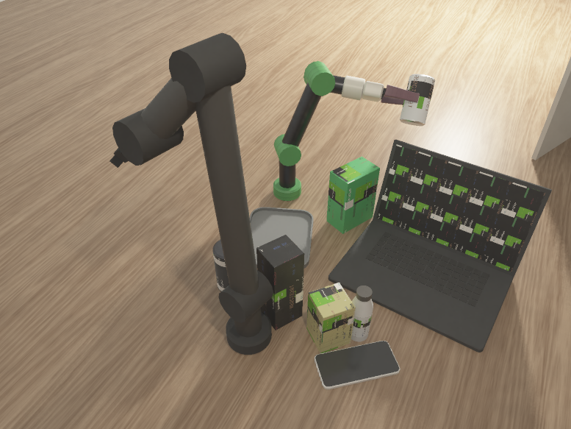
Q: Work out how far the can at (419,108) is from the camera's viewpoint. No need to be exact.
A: 1.26m
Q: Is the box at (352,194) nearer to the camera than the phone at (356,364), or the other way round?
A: the phone
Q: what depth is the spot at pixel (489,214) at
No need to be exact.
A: 1.13m
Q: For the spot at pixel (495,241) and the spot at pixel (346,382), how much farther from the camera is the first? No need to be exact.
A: 0.19m
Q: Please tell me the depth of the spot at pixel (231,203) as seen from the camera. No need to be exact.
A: 0.78m
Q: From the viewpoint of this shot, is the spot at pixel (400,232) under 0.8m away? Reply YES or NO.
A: NO
